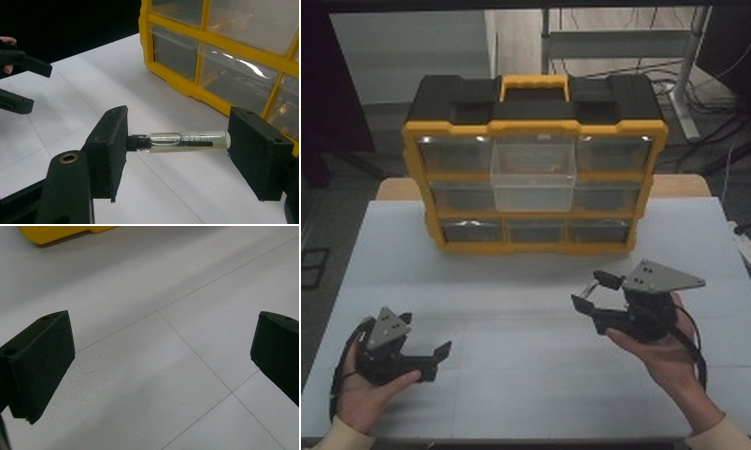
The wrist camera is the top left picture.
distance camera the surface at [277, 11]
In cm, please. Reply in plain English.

Roughly 20.3 centimeters.

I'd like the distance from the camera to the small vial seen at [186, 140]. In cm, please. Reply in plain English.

I'd say 8.3 centimeters.

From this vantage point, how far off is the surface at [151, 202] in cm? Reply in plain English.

I'd say 23.1 centimeters.

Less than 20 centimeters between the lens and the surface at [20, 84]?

no

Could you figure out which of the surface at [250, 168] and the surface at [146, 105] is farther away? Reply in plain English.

The surface at [146, 105].

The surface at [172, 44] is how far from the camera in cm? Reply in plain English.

Depth: 35.7 centimeters.

